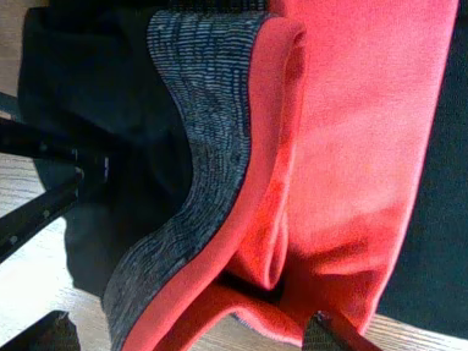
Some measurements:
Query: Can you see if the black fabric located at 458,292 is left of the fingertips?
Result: no
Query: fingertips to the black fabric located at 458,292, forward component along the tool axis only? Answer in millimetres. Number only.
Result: 44
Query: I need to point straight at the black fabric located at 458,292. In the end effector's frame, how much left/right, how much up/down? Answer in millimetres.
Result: right 99, down 24
